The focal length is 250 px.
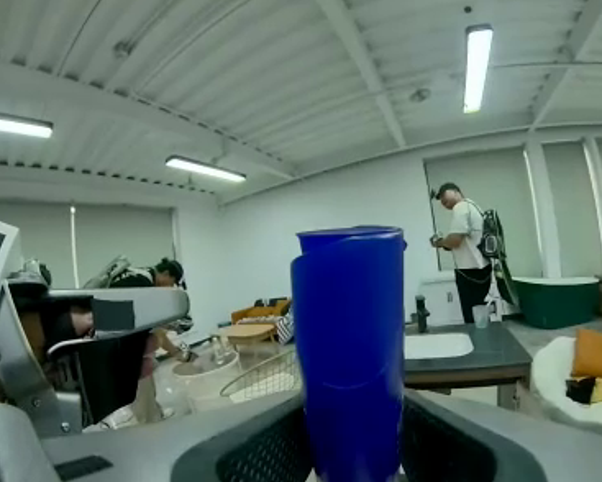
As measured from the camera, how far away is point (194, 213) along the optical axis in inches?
196.81

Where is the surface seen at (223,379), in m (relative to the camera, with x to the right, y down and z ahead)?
(-0.686, 1.122, 1.894)

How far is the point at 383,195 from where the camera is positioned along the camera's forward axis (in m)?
3.72

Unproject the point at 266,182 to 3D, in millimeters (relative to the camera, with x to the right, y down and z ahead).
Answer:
(-662, -1097, 4776)

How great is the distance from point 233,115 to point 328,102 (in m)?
1.06

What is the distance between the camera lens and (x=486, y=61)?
53.91 inches

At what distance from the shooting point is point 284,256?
15.272 feet

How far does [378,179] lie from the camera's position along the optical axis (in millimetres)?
3776

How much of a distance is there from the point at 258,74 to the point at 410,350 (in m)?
2.48

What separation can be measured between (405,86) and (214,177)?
3551mm

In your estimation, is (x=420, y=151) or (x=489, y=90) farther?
(x=420, y=151)

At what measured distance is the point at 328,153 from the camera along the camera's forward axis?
12.955ft

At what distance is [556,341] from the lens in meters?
1.05

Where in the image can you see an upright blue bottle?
(351, 382)

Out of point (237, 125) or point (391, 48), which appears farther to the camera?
point (237, 125)

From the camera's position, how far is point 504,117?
2548 millimetres

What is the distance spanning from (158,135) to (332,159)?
2493 millimetres

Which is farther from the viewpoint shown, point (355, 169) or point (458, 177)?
point (355, 169)
